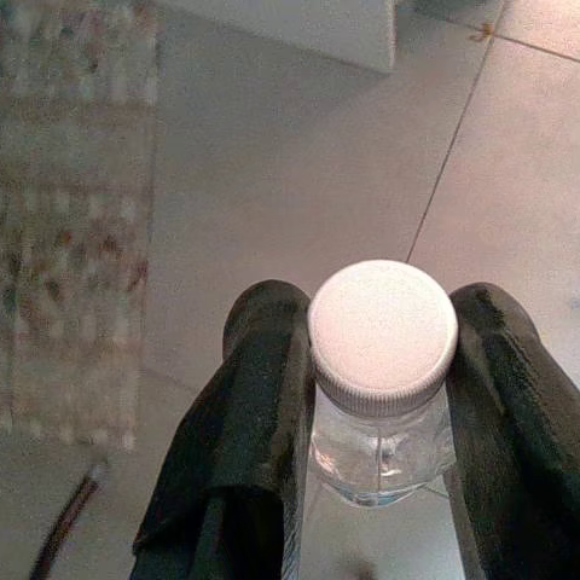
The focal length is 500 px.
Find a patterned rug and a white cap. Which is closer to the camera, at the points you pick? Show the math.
Patterned rug: pixel (56, 75), depth: about 69.3 cm
White cap: pixel (381, 317), depth: about 8.5 cm
Comparison: 8.5 < 69.3
Closer: white cap
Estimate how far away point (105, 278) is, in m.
0.708
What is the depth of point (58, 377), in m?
0.729
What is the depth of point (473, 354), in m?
0.077
